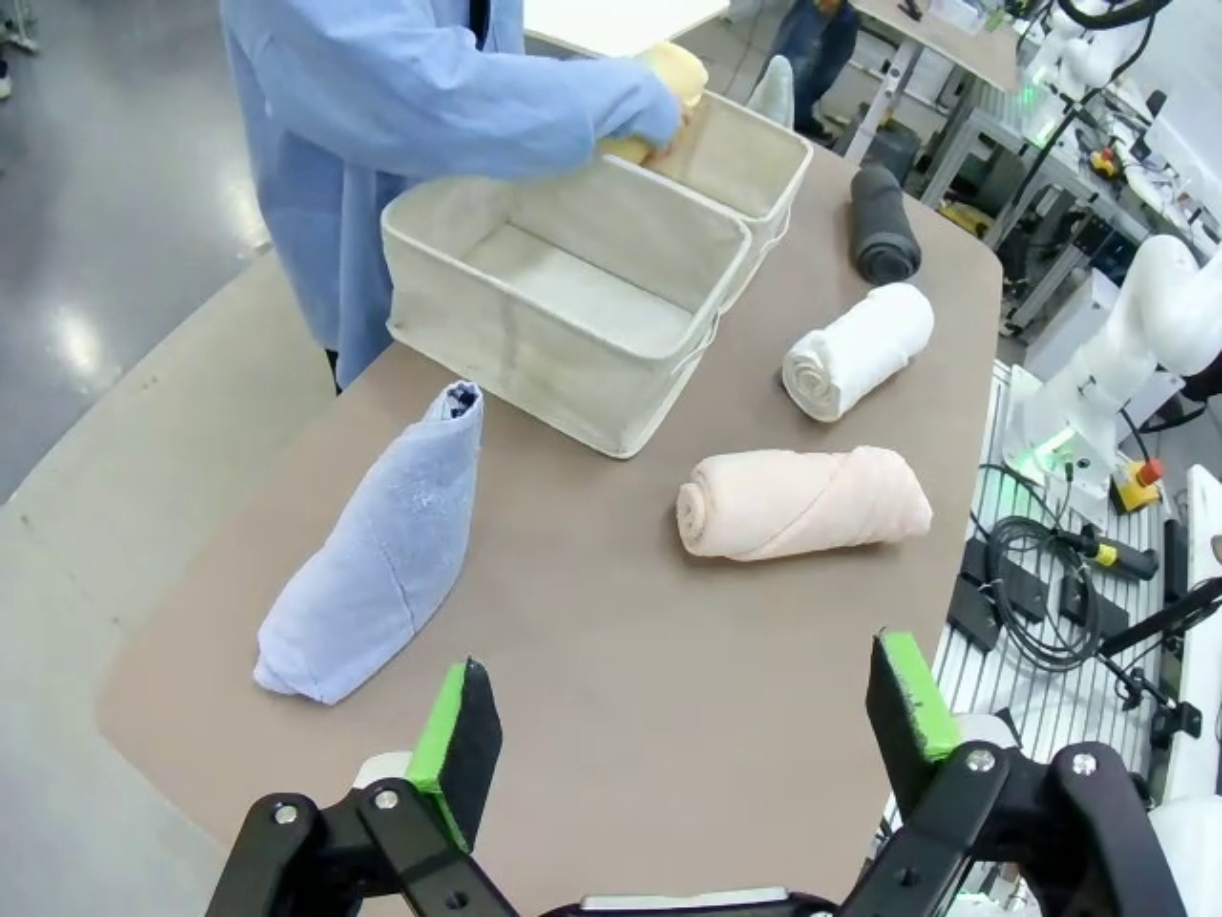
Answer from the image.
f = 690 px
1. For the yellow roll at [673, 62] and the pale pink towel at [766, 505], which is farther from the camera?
the yellow roll
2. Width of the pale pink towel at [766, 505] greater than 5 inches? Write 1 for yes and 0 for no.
0
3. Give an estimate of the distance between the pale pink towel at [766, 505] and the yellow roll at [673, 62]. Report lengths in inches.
around 19.2 inches
